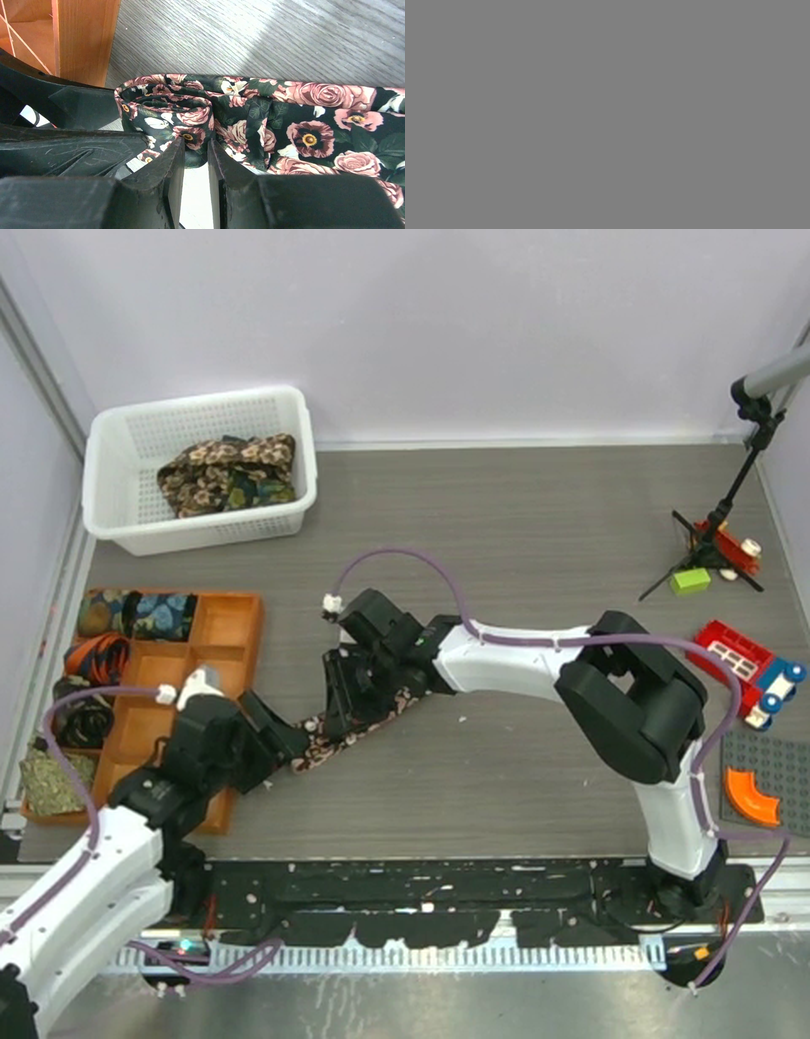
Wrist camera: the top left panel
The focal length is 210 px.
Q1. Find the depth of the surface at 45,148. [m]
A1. Approx. 0.120 metres.

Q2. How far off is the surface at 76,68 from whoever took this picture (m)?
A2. Approx. 0.183 metres.

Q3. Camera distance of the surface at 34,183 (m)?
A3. Approx. 0.033 metres.

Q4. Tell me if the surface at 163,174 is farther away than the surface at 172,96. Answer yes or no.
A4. No.

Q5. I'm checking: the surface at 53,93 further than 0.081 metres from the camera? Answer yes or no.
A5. Yes.

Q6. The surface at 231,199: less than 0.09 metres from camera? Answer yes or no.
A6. Yes.

